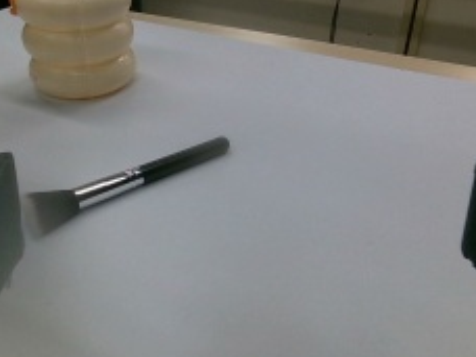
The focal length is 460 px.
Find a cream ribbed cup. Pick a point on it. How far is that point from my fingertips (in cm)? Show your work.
Where the fingertips would meet: at (235, 162), depth ≈ 11.2 cm
Cream ribbed cup: at (69, 5), depth ≈ 37.0 cm
Ahead = object depth − fingertip depth = 37.0 − 11.2 = 25.8 cm
Right of the fingertips ≈ -11.5 cm
Down from the fingertips ≈ -11.4 cm
Total distance = √(ahead² + right² + down²) = √(25.8² + (-11.5)² + (-11.4)²) = 30.5 cm
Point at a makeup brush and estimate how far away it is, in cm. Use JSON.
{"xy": [57, 205], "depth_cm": 27.0}
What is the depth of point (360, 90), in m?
0.419
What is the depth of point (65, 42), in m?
0.387
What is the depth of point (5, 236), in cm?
8.1
